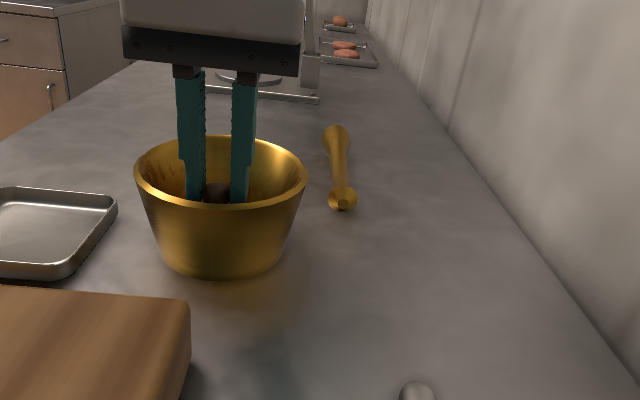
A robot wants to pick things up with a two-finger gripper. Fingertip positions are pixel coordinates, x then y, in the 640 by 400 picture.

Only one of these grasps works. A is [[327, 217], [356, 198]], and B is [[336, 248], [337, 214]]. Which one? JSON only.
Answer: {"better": "A", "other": "misses"}

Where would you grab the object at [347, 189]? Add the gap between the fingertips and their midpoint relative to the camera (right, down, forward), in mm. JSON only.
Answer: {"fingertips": [[309, 205], [372, 207]], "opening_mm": 69, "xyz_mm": [23, 7, 470]}

